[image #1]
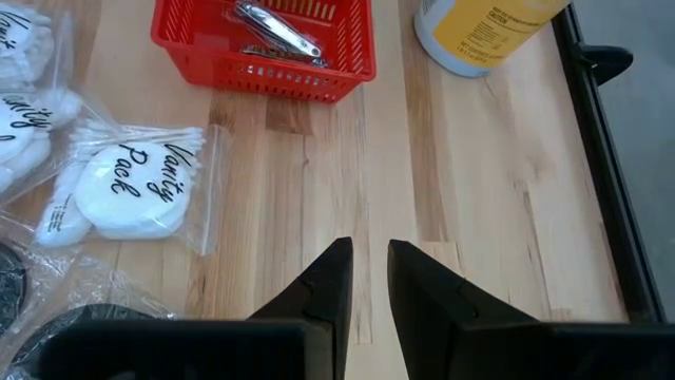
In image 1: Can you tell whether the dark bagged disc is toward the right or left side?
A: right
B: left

B

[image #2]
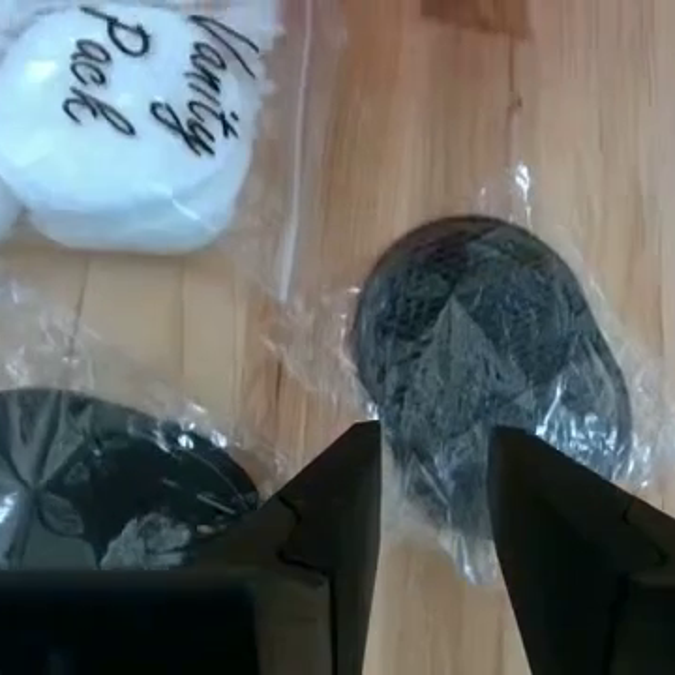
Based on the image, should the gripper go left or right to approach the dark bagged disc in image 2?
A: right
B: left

A

